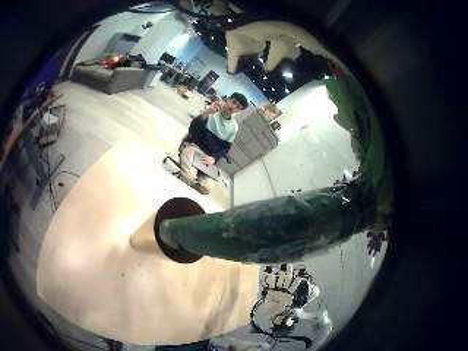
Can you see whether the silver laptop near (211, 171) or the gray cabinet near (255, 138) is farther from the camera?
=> the gray cabinet
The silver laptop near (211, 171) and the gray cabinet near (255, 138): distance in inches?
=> 57.5 inches
